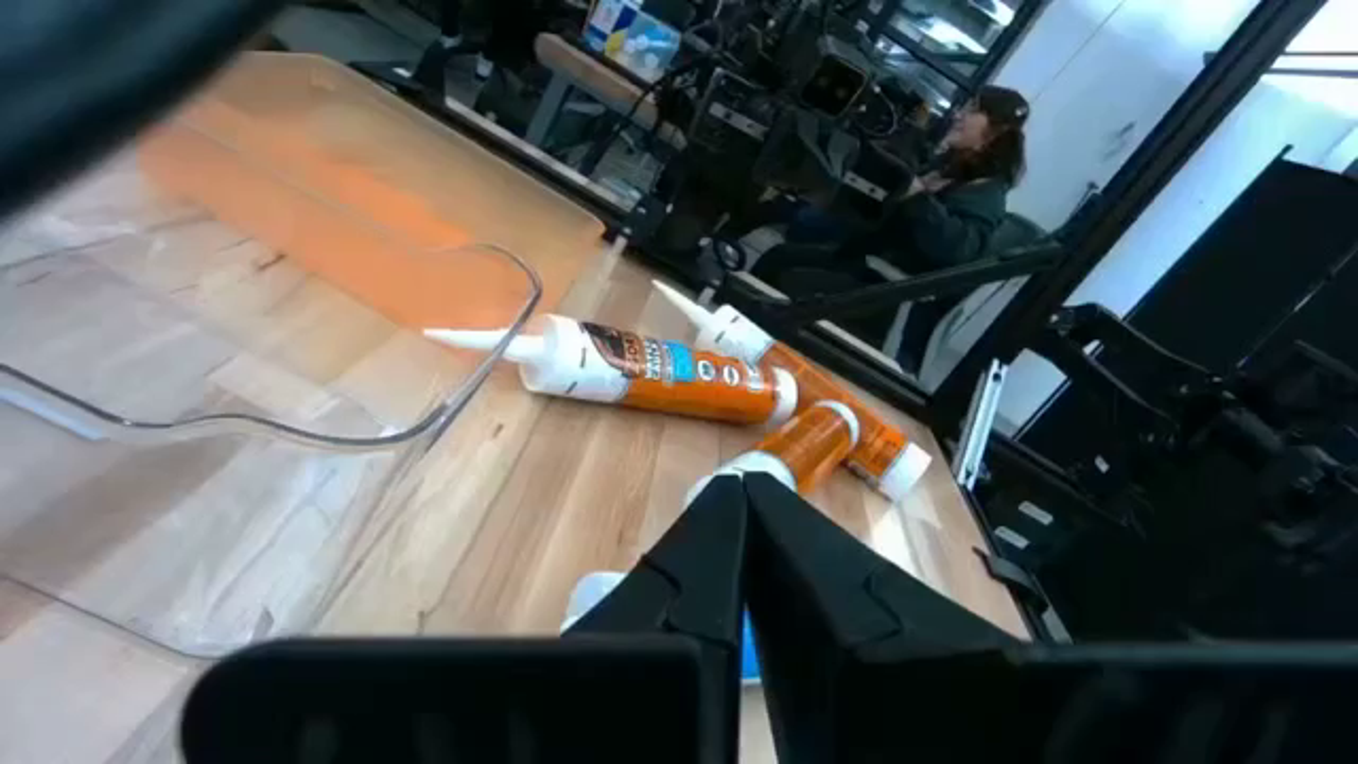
Operator: Before the grasp: does the orange-and-white sealant tube at (586, 361) fit within a 1 inch grip aperture?
Robot: no
Operator: Tell me the distance from the viewpoint to the orange-and-white sealant tube at (586, 361).
Robot: 16.7 inches
